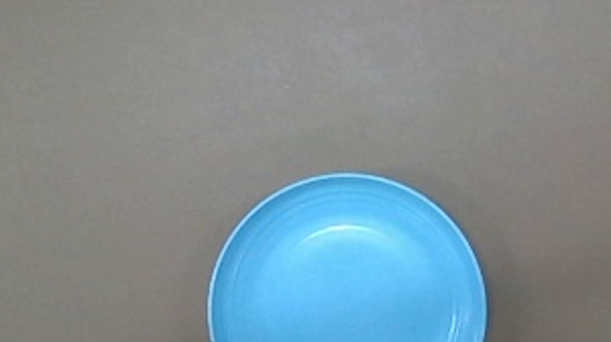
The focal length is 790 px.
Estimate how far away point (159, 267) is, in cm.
58.2
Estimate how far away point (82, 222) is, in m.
0.582
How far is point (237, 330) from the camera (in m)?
0.571
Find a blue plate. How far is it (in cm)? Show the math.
Location: (347, 294)
Edge pixels: (210, 311), (485, 311)
Size in pixels = 485 - 210 = 275 px
Physical size: about 19.6 cm
Distance = focal length * physical size / size in pixels = 790 * 19.6 / 275 = 56.3 cm
